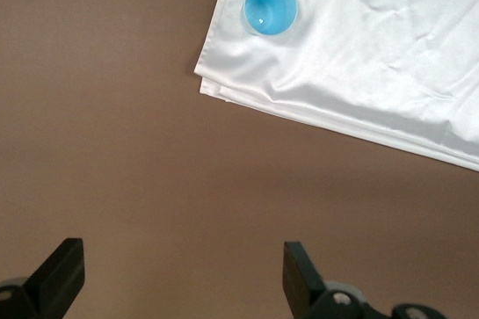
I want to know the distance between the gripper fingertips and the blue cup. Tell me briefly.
It measures 42.7 cm.
